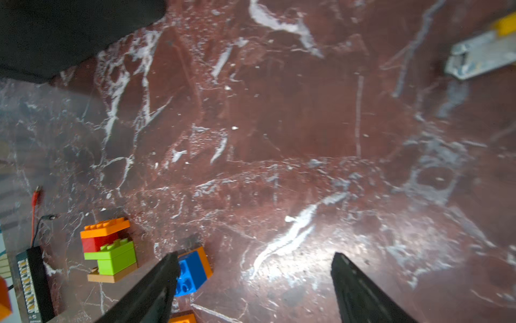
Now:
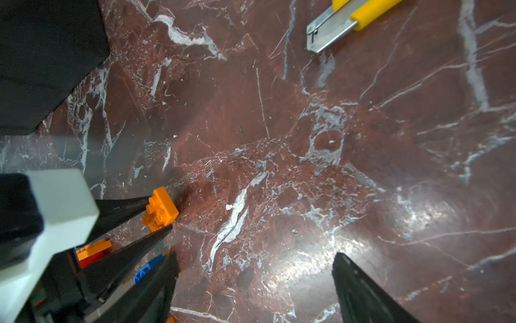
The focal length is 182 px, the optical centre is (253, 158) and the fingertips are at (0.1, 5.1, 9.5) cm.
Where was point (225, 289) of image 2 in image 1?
[266, 301]
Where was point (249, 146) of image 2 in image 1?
[331, 161]
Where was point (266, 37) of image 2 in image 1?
[382, 44]
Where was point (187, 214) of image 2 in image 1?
[233, 214]
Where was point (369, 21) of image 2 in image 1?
out of view
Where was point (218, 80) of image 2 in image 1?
[306, 78]
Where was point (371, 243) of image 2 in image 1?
[461, 295]
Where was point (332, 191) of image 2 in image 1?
[426, 231]
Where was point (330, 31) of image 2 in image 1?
[484, 58]
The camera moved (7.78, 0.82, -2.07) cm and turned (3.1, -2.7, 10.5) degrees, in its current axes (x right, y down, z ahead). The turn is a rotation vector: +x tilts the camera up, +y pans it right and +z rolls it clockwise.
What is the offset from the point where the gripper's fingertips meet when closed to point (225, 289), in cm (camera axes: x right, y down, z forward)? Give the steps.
In image 1: (266, 301)
Lens distortion: small
Corrected for the turn = (266, 301) rotated by (-3.1, 2.7, -10.5) degrees = (304, 313)
Parallax in x = 304 − 225 = 79 px
Pixels from centre = 304 − 253 = 51 px
Depth = (focal length × move right − pixels from centre × move ahead) / parallax = (182 × 7.78 − 51 × (-2.07)) / 79 = (1415.96 − (-105.57)) / 79 = 1521.53 / 79 = 19.3 cm
Right of the camera ≈ -3.0 cm
Down from the camera ≈ 12.9 cm
Offset = (right, down, depth) − fingertips = (-3.0, 12.9, 19.3) − (0.1, 5.1, 9.5) = (-3.1, 7.8, 9.8) cm
Is that point where the fingertips would close? no
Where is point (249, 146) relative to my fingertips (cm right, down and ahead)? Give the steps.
In image 1: (331, 161)
Lens distortion: small
Corrected for the turn = (331, 161) rotated by (-3.1, 2.7, -10.5) degrees = (341, 156)
Parallax in x = 341 − 249 = 92 px
Pixels from centre = 341 − 253 = 88 px
Depth = (focal length × move right − pixels from centre × move ahead) / parallax = (182 × 7.78 − 88 × (-2.07)) / 92 = (1415.96 − (-182.16)) / 92 = 1598.12 / 92 = 17.4 cm
Right of the camera = (x − centre x) × depth / focal length = (249 − 253) × 17.4 / 182 = -0.4 cm
Down from the camera = (y − centre y) × depth / focal length = (146 − 158) × 17.4 / 182 = -1.1 cm
Offset = (right, down, depth) − fingertips = (-0.4, -1.1, 17.4) − (0.1, 5.1, 9.5) = (-0.5, -6.2, 7.9) cm
Is that point where the fingertips would close? no
